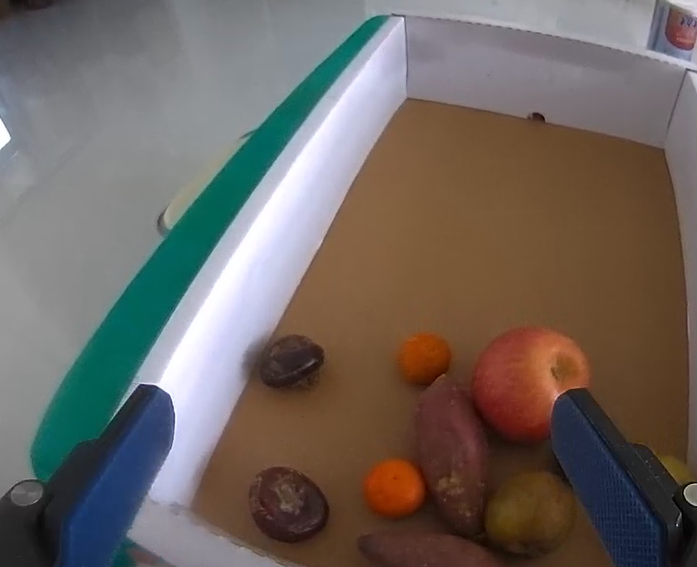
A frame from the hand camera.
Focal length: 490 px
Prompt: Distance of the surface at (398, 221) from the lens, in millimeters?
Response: Around 385 millimeters.

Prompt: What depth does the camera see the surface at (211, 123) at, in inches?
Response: Around 60.3 inches.

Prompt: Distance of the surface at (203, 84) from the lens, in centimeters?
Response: Around 170.7 centimeters.

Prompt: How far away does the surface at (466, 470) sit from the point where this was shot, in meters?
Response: Around 0.232 meters.

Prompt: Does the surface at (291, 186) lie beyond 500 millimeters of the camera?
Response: No.

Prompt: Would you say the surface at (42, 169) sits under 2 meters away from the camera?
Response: Yes.

